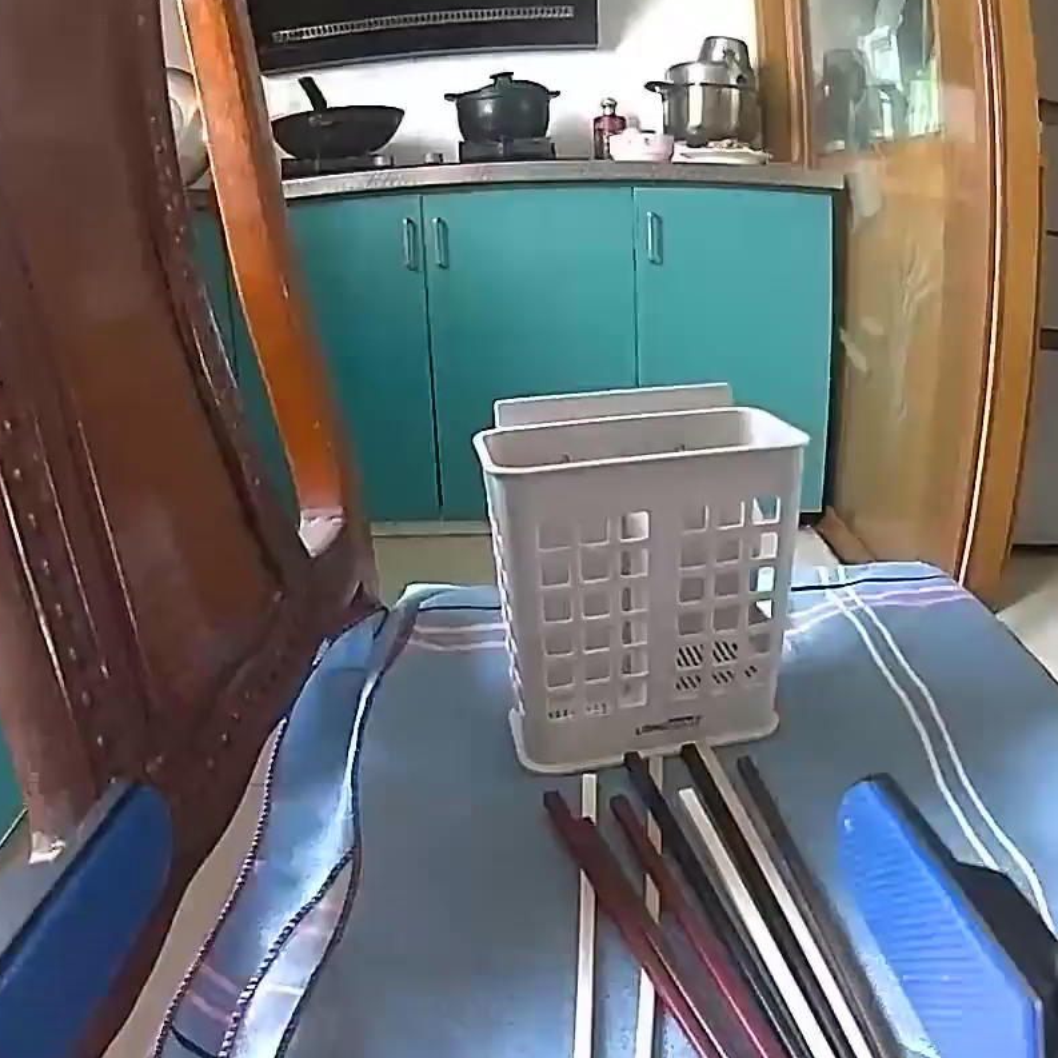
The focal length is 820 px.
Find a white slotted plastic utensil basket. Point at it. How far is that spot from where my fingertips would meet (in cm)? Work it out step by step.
Where the fingertips would meet: pixel (499, 768), depth ≈ 13.1 cm
White slotted plastic utensil basket: pixel (642, 522), depth ≈ 34.8 cm
Forward = object depth - fingertip depth = 34.8 - 13.1 = 21.7 cm
Right of the fingertips ≈ 6.1 cm
Down from the fingertips ≈ -4.9 cm
Distance = √(forward² + right² + down²) = √(21.7² + 6.1² + (-4.9)²) = 23.1 cm
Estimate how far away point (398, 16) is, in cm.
168.8
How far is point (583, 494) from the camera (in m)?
0.340
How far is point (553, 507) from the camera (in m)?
0.340
